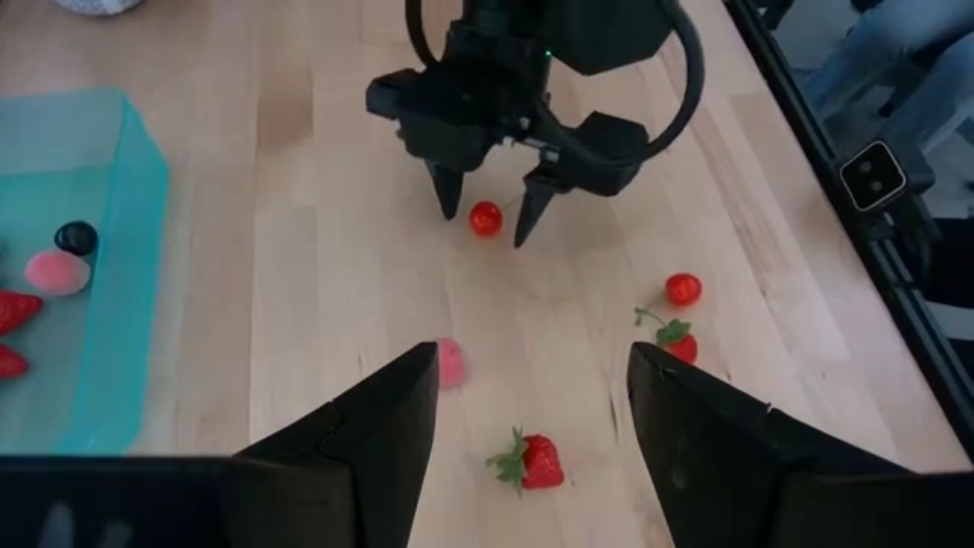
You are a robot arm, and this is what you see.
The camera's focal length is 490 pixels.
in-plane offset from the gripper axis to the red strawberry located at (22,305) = left: 328mm and down: 73mm
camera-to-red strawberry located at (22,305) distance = 329mm
